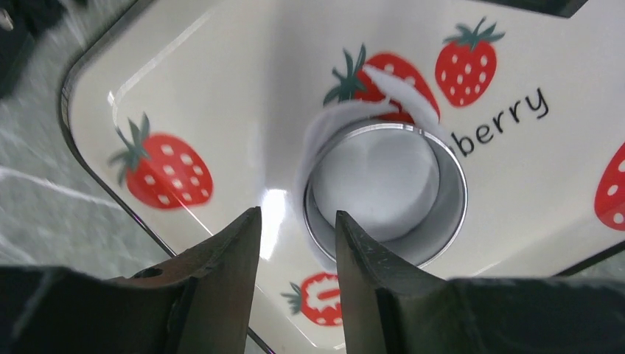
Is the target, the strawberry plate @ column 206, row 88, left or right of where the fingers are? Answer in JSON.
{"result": "left"}
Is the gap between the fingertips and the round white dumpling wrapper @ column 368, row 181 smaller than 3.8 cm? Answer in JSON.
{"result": false}
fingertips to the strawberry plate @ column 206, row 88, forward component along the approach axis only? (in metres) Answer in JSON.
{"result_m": 0.069}
